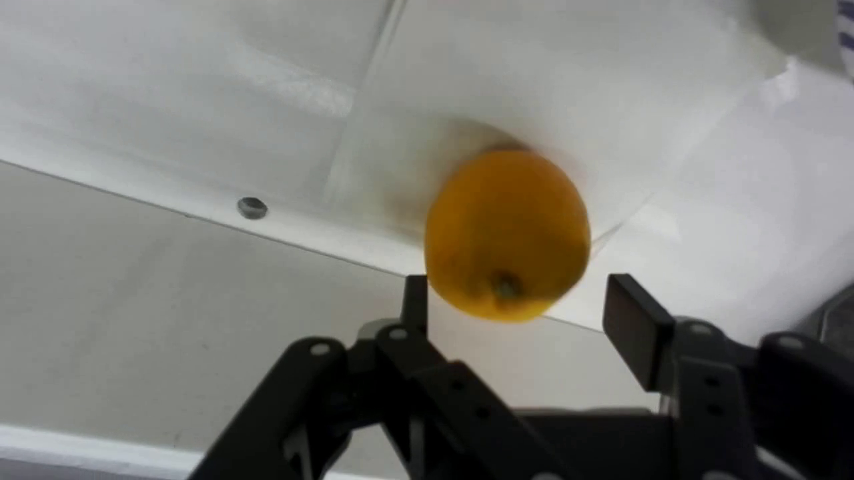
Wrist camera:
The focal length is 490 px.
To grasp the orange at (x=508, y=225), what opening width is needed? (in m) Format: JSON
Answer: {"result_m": 0.060}
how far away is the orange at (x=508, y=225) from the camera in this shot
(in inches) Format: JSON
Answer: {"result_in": 6.6}
